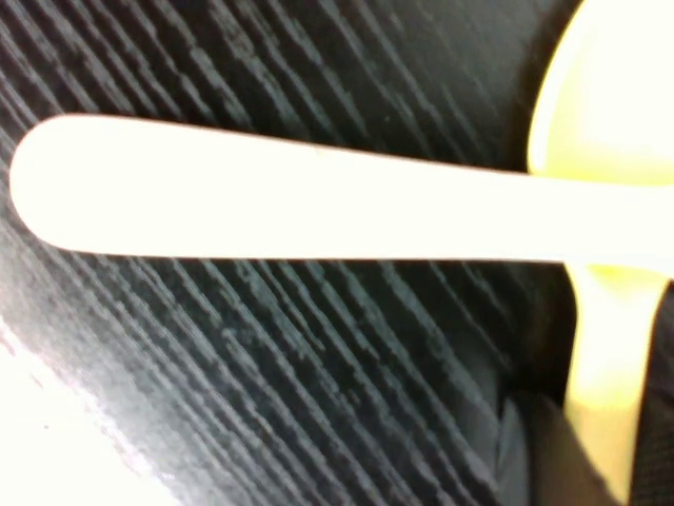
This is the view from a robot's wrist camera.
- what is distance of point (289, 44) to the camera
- about 111 millimeters
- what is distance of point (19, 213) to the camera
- about 116 millimeters
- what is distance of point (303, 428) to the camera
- about 126 millimeters
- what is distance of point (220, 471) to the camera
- about 128 millimeters
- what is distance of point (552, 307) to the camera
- about 120 millimeters
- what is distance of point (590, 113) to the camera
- about 108 millimeters
